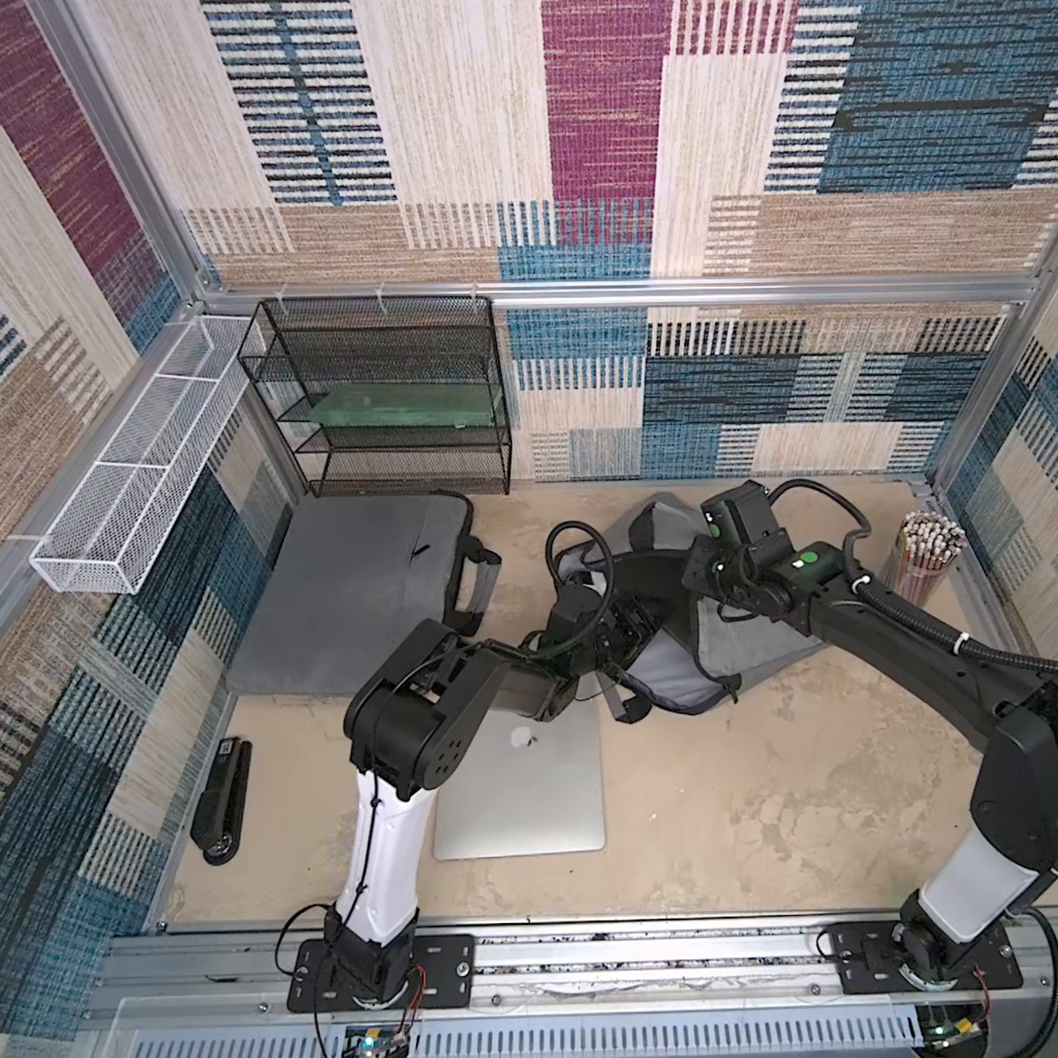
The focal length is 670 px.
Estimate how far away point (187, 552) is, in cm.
93.3
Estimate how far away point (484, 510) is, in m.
1.206
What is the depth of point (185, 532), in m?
0.927
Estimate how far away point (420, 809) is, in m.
0.590
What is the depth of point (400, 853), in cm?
60.3
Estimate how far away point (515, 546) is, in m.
1.166
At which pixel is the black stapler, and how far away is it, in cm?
(216, 826), 80.3 cm
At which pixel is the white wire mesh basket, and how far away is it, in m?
(108, 537), 0.716 m
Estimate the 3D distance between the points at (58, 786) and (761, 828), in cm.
79.9
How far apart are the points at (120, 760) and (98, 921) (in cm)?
17.5
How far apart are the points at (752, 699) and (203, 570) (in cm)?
80.9
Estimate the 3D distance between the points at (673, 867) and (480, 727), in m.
0.379
